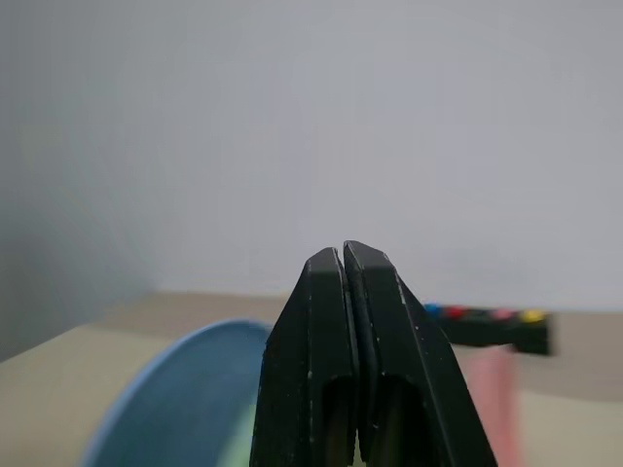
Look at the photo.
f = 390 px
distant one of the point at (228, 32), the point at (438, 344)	the point at (228, 32)
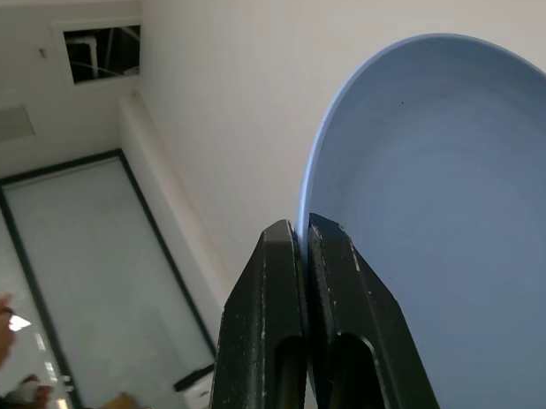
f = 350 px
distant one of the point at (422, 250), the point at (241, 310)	the point at (422, 250)
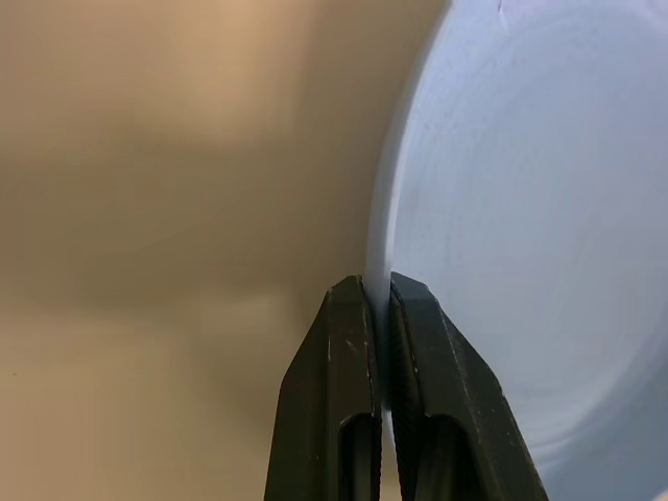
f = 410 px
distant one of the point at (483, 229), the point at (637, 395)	the point at (637, 395)
